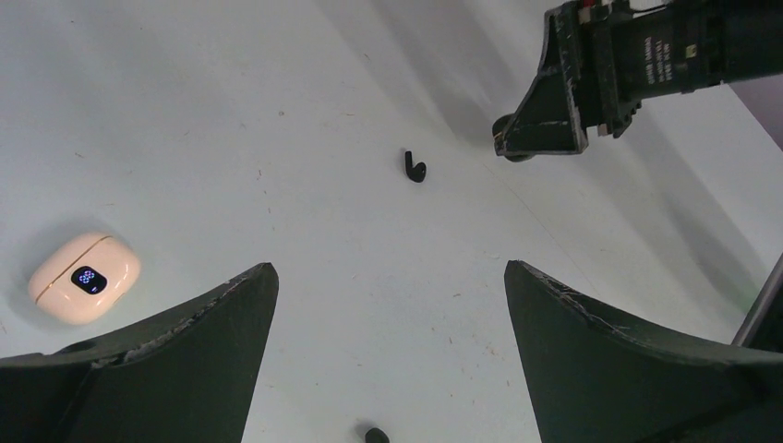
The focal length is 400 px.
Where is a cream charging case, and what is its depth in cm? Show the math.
Location: (79, 281)
Edges: (57, 251), (112, 306)
Span in the image = sqrt((112 - 57)^2 + (306 - 251)^2) = 78 px
True span ≈ 4.6 cm
Depth = focal length * true span / span in the image = 400 * 4.6 / 78 = 23.6 cm
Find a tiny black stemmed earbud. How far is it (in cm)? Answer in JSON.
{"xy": [416, 171], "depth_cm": 34.6}
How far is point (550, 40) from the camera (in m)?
0.272
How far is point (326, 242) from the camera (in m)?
0.314
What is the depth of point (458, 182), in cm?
37.0
